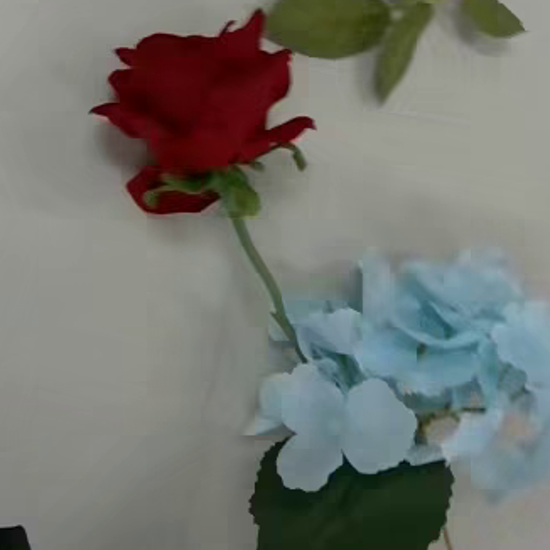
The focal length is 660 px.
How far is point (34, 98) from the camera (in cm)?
29.1
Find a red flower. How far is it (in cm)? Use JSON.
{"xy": [188, 105], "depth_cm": 25.9}
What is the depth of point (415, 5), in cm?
37.3
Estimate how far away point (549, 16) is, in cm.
43.5
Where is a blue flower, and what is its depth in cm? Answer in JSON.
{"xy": [370, 427], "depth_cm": 29.1}
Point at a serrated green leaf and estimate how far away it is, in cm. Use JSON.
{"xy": [351, 535], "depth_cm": 28.1}
